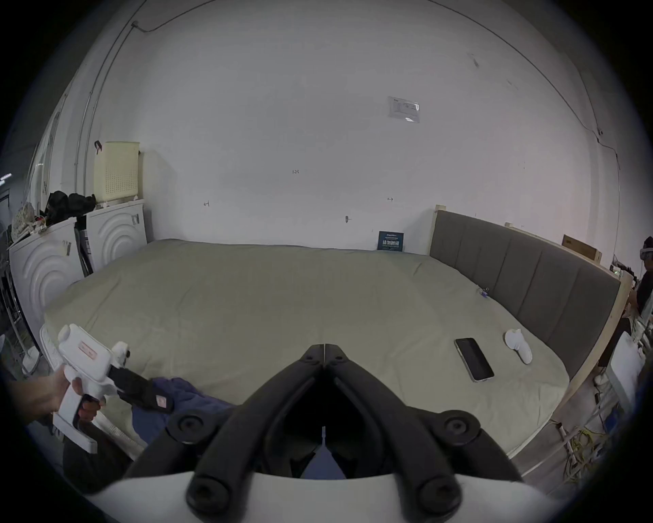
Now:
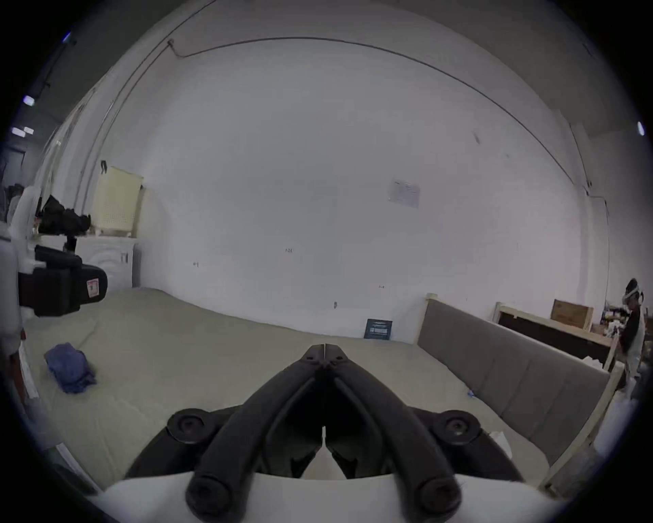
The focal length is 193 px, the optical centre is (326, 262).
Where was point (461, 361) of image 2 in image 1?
[472, 264]
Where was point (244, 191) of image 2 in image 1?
[243, 125]
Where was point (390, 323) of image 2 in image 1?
[401, 235]
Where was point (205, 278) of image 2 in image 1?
[217, 214]
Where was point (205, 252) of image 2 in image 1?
[214, 190]
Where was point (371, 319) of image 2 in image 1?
[382, 231]
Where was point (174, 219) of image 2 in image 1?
[178, 169]
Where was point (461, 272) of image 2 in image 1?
[467, 187]
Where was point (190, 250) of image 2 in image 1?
[198, 192]
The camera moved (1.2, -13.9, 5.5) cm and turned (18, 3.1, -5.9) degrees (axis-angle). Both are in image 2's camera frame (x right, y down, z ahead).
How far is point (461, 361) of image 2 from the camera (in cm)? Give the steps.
Same point in image 1: (472, 264)
Lens distortion: too large to triangulate
Depth: about 65.1 cm
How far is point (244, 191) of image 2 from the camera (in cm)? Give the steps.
Same point in image 1: (243, 125)
Lens distortion: too large to triangulate
Depth: about 112.8 cm
